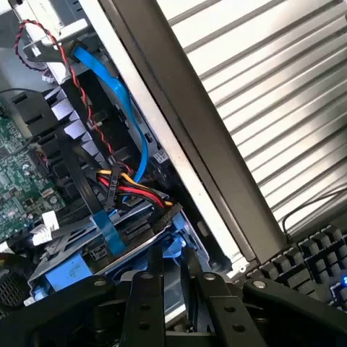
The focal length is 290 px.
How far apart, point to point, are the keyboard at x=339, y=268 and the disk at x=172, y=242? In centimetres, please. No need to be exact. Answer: It comes to 28 centimetres.
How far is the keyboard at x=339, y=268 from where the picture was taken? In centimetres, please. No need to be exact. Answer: Maybe 39 centimetres.
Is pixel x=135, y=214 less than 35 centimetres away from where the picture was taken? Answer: yes
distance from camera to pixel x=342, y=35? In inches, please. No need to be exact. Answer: Around 17 inches.
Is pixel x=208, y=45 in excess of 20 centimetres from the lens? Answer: yes
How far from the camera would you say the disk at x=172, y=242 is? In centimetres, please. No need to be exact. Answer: Close to 23 centimetres.
